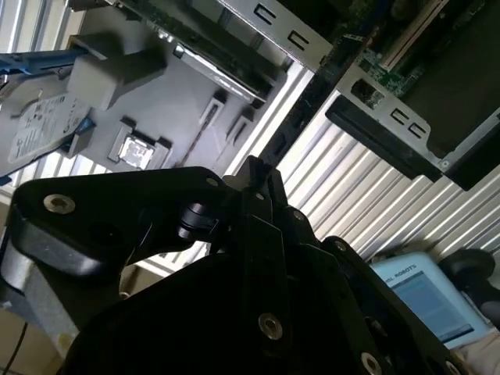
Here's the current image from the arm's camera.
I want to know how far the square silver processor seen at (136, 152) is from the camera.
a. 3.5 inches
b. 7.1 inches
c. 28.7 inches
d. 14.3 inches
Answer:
d.
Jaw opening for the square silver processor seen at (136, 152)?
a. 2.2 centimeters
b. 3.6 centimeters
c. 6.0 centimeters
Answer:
b.
